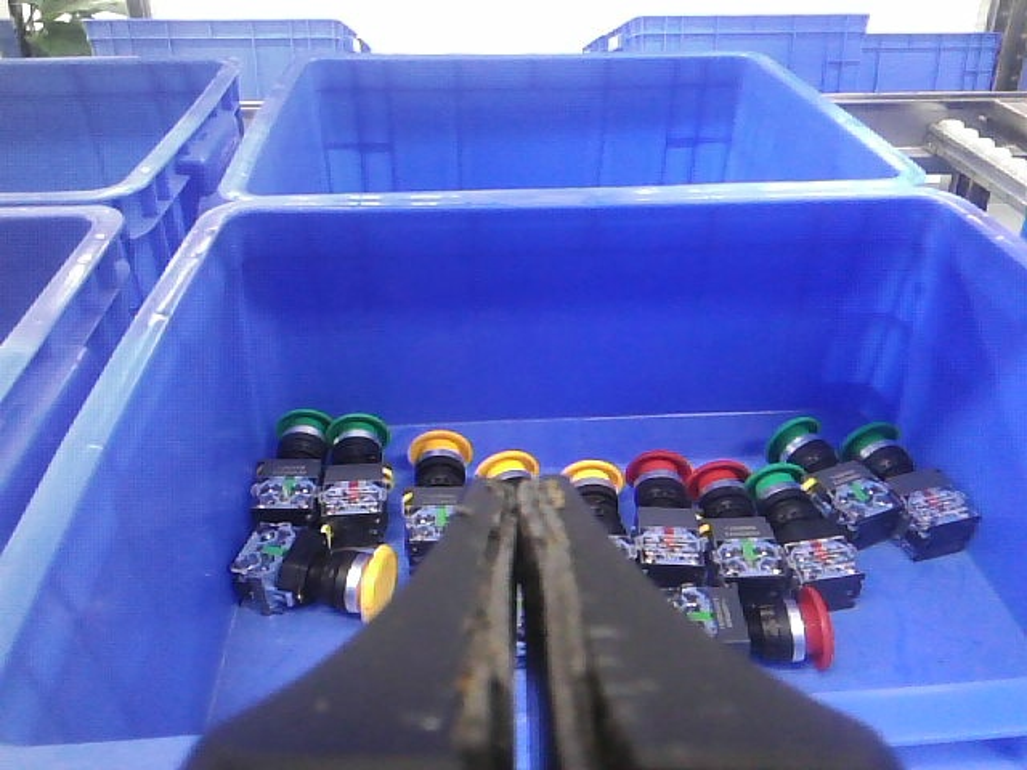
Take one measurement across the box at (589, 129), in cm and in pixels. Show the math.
Actual size: about 42.1 cm
Edge pixels: (249, 129), (867, 129)
Apparent size = 867 - 249 = 618 px
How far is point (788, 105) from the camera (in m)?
0.63
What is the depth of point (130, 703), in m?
0.28
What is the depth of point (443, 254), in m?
0.45
